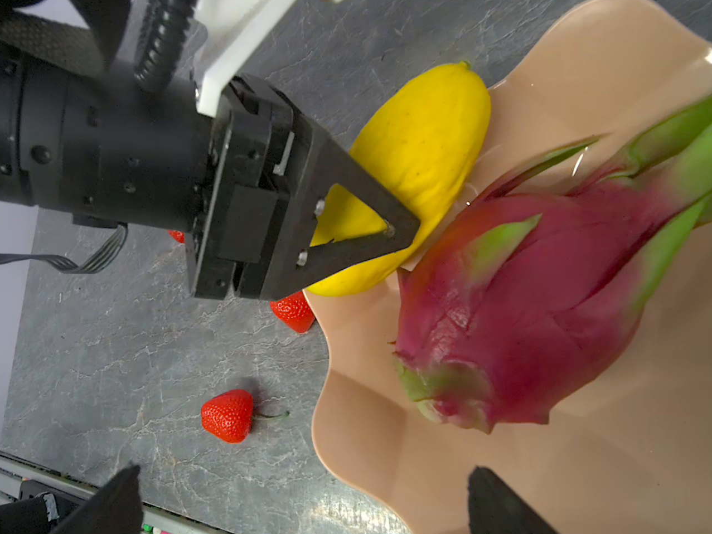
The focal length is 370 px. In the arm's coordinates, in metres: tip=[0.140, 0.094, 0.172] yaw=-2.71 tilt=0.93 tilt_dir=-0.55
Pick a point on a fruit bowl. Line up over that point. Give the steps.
Fruit bowl: at (674, 470)
Spot straight below the gripper: (451, 432)
Error right in the image ≈ 0.088 m
Error up in the image ≈ -0.010 m
Image right, in the arm's axes = (cos(yaw), sin(yaw)) = (cos(-2.71), sin(-2.71)) = (-0.908, -0.418)
Image up, in the arm's axes = (-sin(yaw), cos(yaw)) = (0.418, -0.908)
Move = error right · image right + error up · image up = 0.088 · (-0.908, -0.418) + (-0.010) · (0.418, -0.908) = (-0.084, -0.028) m
New position = tip + move = (0.140, 0.094) + (-0.084, -0.028) = (0.056, 0.066) m
Distance to move = √((-0.084)² + (-0.028)²) = 0.089 m
Already lined up (within 0.02 m)? 0.089 ≥ 0.02, so no
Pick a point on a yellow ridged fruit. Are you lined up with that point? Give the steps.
Yellow ridged fruit: at (418, 144)
Spot straight below the gripper: (451, 432)
Error right in the image ≈ 0.018 m (measured in the arm's xy plane; from this camera angle, the point appears left of the landing spot)
Error up in the image ≈ 0.121 m
Image right, in the arm's axes = (cos(yaw), sin(yaw)) = (cos(-2.71), sin(-2.71)) = (-0.908, -0.418)
Image up, in the arm's axes = (-sin(yaw), cos(yaw)) = (0.418, -0.908)
Move = error right · image right + error up · image up = 0.018 · (-0.908, -0.418) + 0.121 · (0.418, -0.908) = (0.034, -0.117) m
New position = tip + move = (0.140, 0.094) + (0.034, -0.117) = (0.174, -0.023) m
Distance to move = √(0.034² + (-0.117)²) = 0.122 m
Lined up (within 0.02 m)? 0.122 ≥ 0.02, so no
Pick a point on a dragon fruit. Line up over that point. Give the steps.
Dragon fruit: at (526, 293)
Spot straight below the gripper: (451, 432)
Error right in the image ≈ 0.050 m
Error up in the image ≈ 0.053 m
Image right, in the arm's axes = (cos(yaw), sin(yaw)) = (cos(-2.71), sin(-2.71)) = (-0.908, -0.418)
Image up, in the arm's axes = (-sin(yaw), cos(yaw)) = (0.418, -0.908)
Move = error right · image right + error up · image up = 0.050 · (-0.908, -0.418) + 0.053 · (0.418, -0.908) = (-0.023, -0.069) m
New position = tip + move = (0.140, 0.094) + (-0.023, -0.069) = (0.117, 0.025) m
Distance to move = √((-0.023)² + (-0.069)²) = 0.073 m
Already lined up (within 0.02 m)? 0.073 ≥ 0.02, so no
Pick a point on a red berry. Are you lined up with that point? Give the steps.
Red berry: at (292, 309)
Spot straight below the gripper: (451, 432)
Error right in the image ≈ -0.103 m
Error up in the image ≈ 0.074 m
Image right, in the arm's axes = (cos(yaw), sin(yaw)) = (cos(-2.71), sin(-2.71)) = (-0.908, -0.418)
Image up, in the arm's axes = (-sin(yaw), cos(yaw)) = (0.418, -0.908)
Move = error right · image right + error up · image up = -0.103 · (-0.908, -0.418) + 0.074 · (0.418, -0.908) = (0.124, -0.024) m
New position = tip + move = (0.140, 0.094) + (0.124, -0.024) = (0.264, 0.070) m
Distance to move = √(0.124² + (-0.024)²) = 0.126 m
Lined up (within 0.02 m)? 0.126 ≥ 0.02, so no
